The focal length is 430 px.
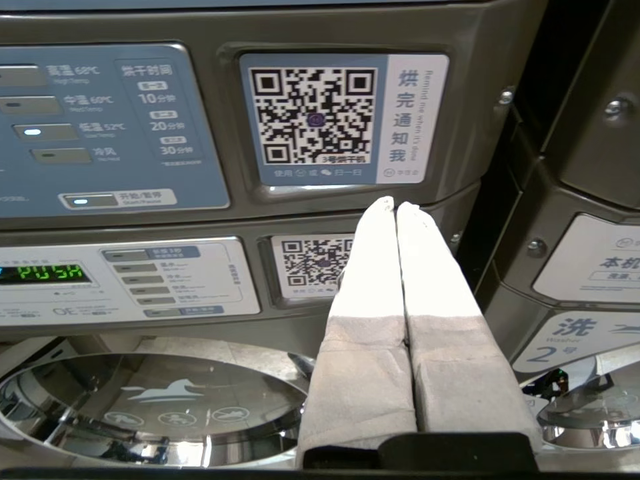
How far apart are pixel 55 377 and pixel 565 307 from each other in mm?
609

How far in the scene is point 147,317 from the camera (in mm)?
370

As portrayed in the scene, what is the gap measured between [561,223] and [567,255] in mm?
33

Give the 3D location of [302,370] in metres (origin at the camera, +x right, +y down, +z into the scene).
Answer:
(-0.019, 0.147, 0.497)

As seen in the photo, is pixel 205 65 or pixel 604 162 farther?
pixel 604 162

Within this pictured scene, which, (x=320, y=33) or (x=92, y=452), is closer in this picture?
(x=320, y=33)

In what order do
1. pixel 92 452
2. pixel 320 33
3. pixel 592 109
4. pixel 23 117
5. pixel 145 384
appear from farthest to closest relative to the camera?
pixel 92 452 → pixel 145 384 → pixel 592 109 → pixel 23 117 → pixel 320 33

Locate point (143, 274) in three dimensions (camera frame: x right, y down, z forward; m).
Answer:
(-0.126, 0.024, 0.325)

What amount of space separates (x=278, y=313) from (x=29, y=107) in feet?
0.750

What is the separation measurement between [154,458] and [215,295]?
0.501m

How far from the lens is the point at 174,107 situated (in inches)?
8.65

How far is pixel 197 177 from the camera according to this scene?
256 mm

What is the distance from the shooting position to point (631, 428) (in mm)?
721

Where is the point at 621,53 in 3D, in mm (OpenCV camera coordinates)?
(162, -101, 222)

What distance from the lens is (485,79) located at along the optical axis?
223mm

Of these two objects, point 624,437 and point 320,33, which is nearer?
point 320,33

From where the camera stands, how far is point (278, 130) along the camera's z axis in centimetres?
23.7

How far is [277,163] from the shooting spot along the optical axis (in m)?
0.254

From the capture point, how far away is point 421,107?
0.741 feet

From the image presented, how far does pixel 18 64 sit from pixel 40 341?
34.8 centimetres

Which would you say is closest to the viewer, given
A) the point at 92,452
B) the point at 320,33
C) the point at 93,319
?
the point at 320,33

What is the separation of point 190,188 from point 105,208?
0.182 feet

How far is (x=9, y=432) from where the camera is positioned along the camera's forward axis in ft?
2.061
